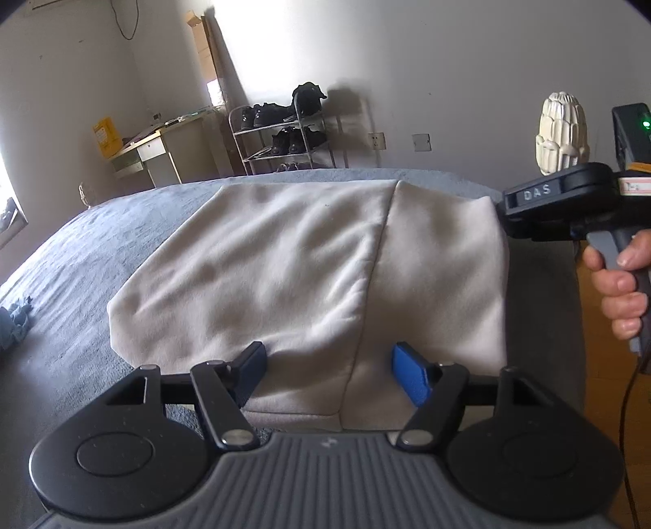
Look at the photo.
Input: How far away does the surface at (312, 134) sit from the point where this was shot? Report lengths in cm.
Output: 136.4
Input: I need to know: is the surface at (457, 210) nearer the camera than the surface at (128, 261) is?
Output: yes
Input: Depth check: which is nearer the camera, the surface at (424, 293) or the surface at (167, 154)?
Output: surface at (424, 293)
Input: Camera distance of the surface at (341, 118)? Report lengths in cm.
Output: 137.8
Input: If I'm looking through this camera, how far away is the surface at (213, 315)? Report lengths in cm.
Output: 18.8
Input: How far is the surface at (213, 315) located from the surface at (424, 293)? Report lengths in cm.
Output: 13.3
